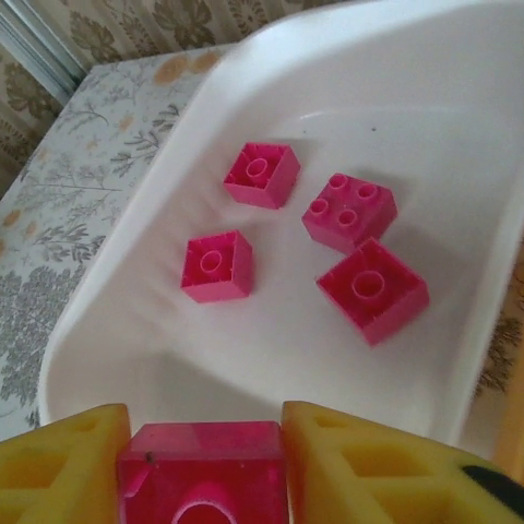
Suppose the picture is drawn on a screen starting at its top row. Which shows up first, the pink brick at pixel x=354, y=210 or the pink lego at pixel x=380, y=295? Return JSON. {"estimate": "the pink brick"}
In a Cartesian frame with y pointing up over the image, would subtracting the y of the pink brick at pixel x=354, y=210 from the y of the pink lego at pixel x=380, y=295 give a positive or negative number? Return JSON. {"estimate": "negative"}
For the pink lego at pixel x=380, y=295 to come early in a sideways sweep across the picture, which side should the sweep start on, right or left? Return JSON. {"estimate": "right"}
